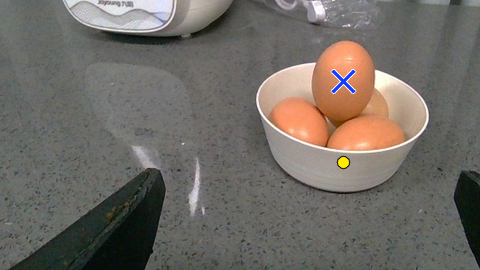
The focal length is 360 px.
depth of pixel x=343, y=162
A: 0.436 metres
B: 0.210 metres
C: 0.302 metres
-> B
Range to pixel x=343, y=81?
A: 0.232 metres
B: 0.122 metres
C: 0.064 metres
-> A
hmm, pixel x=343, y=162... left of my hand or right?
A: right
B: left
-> A
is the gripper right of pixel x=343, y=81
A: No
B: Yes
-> A
